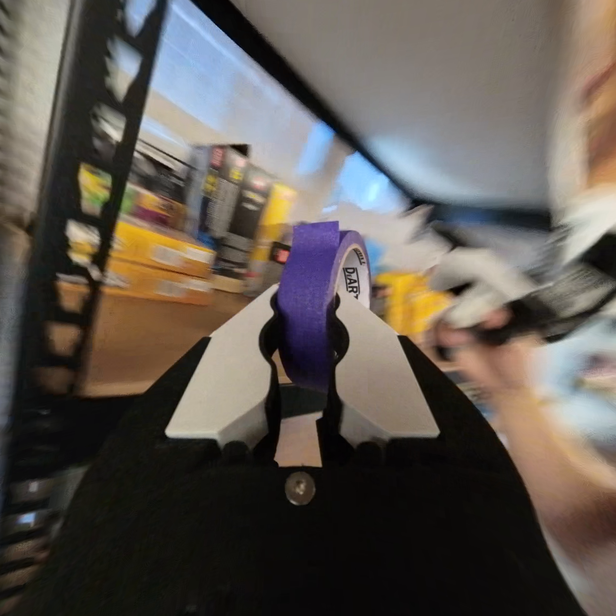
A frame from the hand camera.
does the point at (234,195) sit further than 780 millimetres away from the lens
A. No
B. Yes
A
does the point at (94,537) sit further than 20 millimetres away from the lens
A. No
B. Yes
B
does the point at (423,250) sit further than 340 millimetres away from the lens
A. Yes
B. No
A
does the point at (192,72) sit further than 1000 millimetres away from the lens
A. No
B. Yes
A
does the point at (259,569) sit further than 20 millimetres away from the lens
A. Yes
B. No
A
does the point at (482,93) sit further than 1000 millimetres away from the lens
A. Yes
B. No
B
